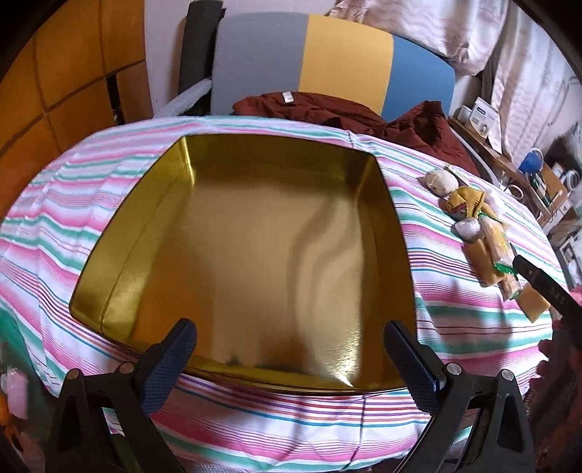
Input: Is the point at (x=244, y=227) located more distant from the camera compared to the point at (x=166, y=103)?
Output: no
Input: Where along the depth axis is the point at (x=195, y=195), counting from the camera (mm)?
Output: 265mm
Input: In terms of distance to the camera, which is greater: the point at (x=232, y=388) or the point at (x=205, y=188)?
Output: the point at (x=205, y=188)
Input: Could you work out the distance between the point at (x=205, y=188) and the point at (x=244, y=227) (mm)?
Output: 92mm
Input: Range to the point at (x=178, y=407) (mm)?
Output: 131mm
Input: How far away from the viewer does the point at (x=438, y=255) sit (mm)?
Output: 248mm
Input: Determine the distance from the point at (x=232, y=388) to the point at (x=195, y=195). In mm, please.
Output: 229mm
